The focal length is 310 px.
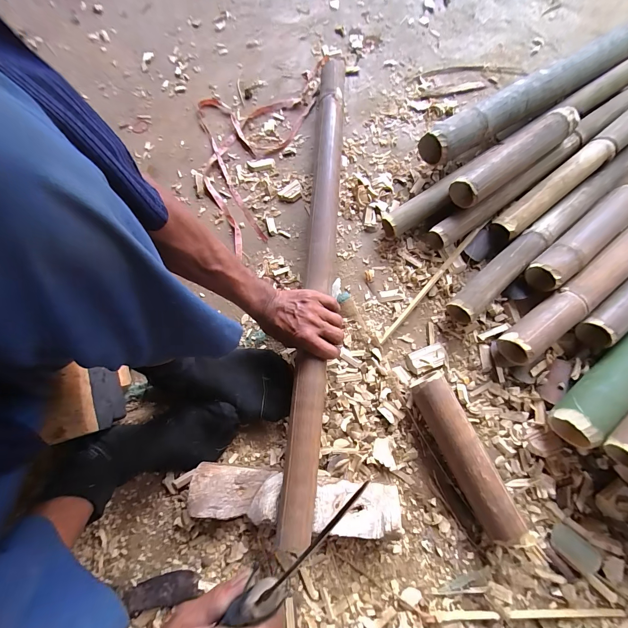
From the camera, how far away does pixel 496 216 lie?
22.75 inches

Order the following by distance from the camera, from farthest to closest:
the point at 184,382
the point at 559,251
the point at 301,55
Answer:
the point at 301,55 > the point at 559,251 > the point at 184,382

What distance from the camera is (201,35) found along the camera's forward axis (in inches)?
27.60

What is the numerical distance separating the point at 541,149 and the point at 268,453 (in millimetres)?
693

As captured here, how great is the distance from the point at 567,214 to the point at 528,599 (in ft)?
2.002

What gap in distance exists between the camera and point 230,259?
40.9cm

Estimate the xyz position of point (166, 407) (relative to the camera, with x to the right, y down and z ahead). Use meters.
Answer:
(-0.246, 0.157, 0.512)

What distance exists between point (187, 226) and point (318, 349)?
23.6cm

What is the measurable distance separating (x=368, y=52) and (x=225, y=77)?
324 millimetres

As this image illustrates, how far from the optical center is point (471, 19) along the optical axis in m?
0.707

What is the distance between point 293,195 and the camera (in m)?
0.608

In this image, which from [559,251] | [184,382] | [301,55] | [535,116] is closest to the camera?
[184,382]

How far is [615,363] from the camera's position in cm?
46.4

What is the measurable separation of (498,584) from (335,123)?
80.2cm

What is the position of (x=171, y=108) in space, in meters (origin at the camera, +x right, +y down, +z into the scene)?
(-0.309, -0.444, 0.661)

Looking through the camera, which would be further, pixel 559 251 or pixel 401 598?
pixel 559 251

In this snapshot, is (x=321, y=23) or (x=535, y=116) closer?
(x=535, y=116)

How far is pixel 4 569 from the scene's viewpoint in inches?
10.11

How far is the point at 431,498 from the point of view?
18.70 inches

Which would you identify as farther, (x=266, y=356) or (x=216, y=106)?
(x=216, y=106)

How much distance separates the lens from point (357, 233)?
59.5 cm

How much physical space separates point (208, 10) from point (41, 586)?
1.053 m

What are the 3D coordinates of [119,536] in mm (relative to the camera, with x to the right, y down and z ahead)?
(-301, 344, 473)
